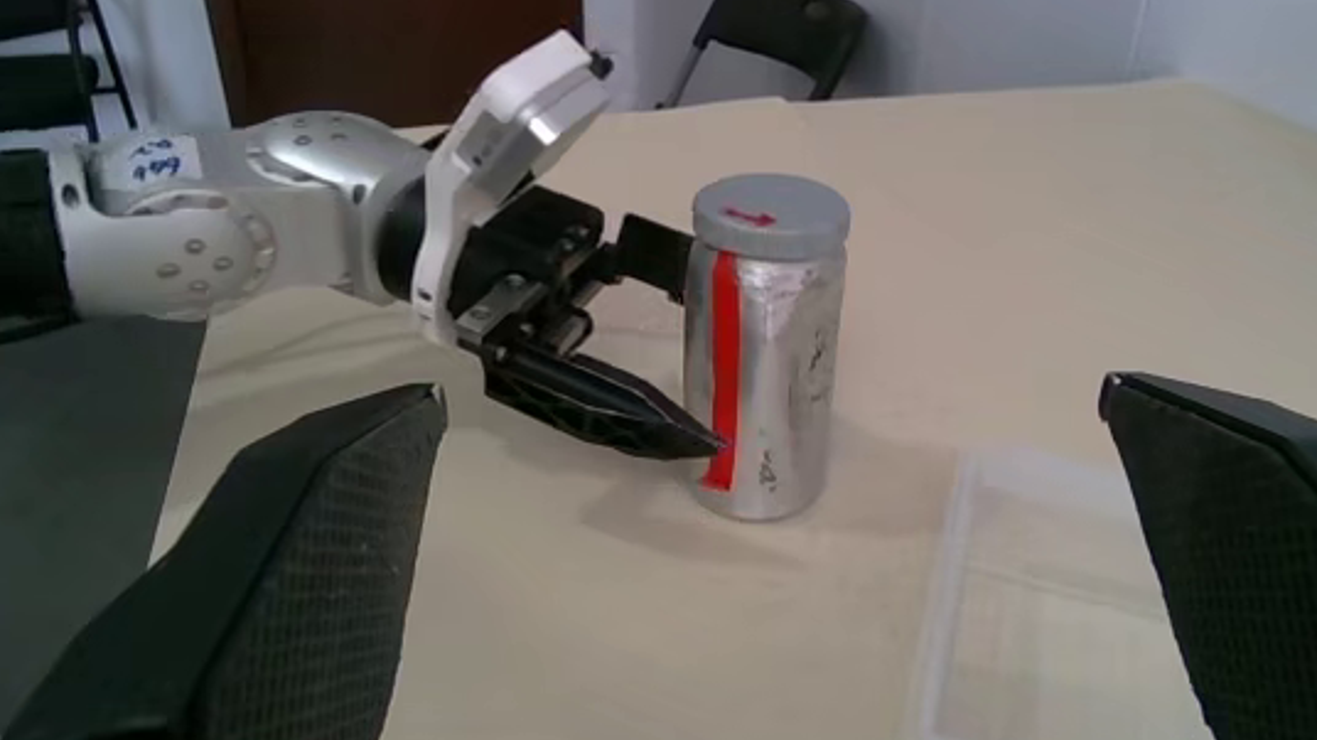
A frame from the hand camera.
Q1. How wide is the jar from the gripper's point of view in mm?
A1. 50 millimetres

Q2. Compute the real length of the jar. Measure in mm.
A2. 117 millimetres

